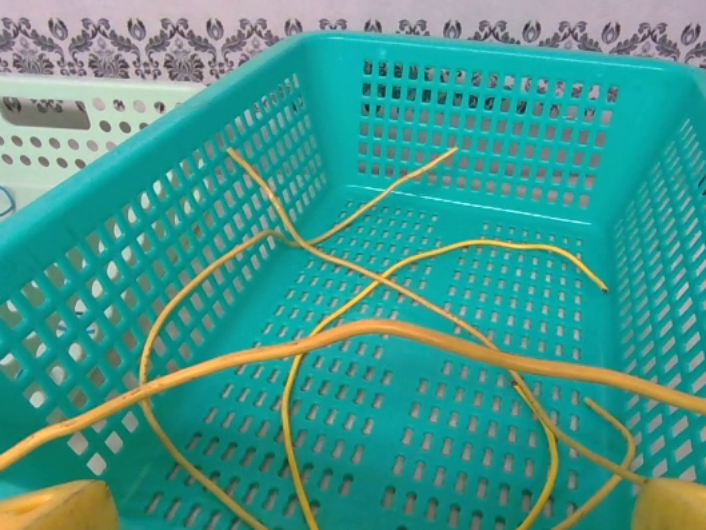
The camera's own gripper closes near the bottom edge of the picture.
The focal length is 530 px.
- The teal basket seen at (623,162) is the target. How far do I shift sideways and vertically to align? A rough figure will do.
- Right by 16 cm, then up by 1 cm
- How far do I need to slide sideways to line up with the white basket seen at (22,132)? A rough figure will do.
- Left by 25 cm
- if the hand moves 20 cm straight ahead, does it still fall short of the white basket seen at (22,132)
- Yes
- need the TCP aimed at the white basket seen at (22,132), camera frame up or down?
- Up
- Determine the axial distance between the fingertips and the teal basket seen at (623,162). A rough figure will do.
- 26 cm
